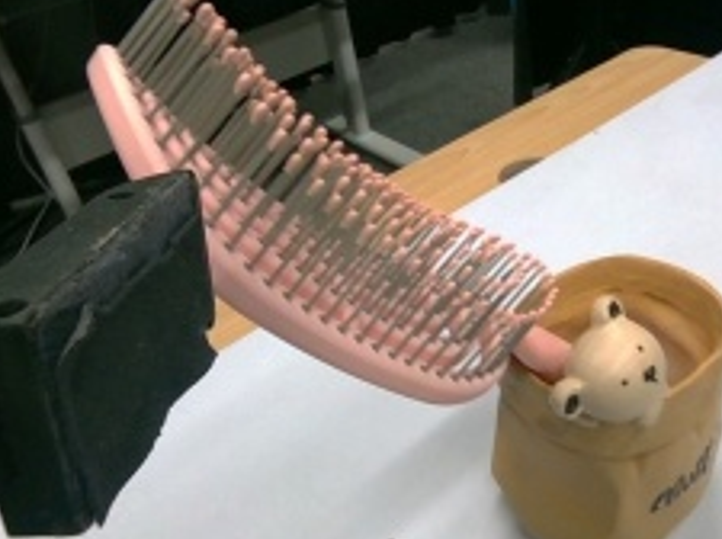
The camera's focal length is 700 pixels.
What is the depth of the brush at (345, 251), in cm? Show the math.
True size ~ 10.9 cm
Opposite edges: (101, 50), (497, 376)
Size in the image = sqrt((497 - 101)**2 + (376 - 50)**2) = 513 px
Depth = focal length * true size / size in the image = 700 * 10.9 / 513 = 14.9 cm
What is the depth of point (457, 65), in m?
2.305
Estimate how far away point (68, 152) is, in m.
1.482
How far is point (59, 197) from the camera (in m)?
1.456
